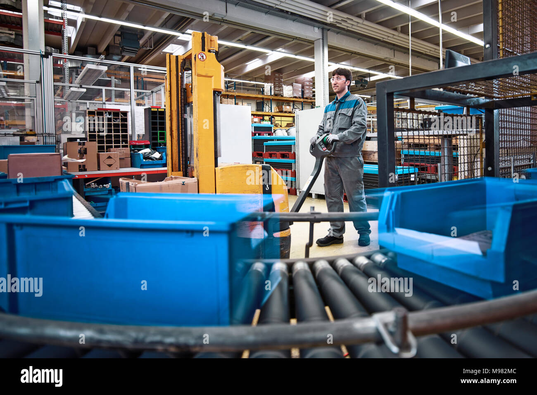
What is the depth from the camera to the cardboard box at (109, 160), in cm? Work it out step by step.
Edges: (98, 161), (119, 161)
Actual size parallel to the image plane ≈ 31.9 cm
Size in pixels = 119 − 98 = 21 px
Focal length ≈ 330 px
Distance from the camera = focal length × actual size / size in pixels = 330 × 31.9 / 21 = 501.3 cm
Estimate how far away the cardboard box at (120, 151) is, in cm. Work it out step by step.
Edges: (107, 151), (130, 150)
Actual size parallel to the image plane ≈ 37.5 cm
Size in pixels = √((130 − 107)² + (151 − 150)²) = 23 px
Distance from the camera = focal length × actual size / size in pixels = 330 × 37.5 / 23 = 538.0 cm
